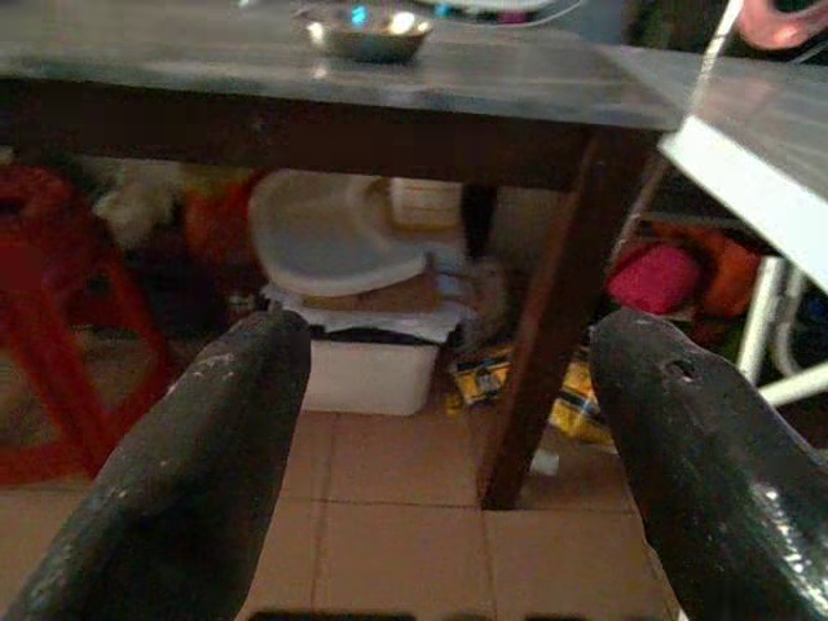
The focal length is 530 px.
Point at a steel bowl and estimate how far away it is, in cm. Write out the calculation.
Pixel: (357, 39)
Edges: (304, 26), (424, 40)
Span in pixels = √((424 - 304)² + (40 - 26)²) = 121 px
Physical span ≈ 10.9 cm
Distance = focal length × physical span / span in pixels = 530 × 10.9 / 121 = 47.7 cm
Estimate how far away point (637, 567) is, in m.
0.855
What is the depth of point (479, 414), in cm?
108.6
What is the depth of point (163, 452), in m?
0.061
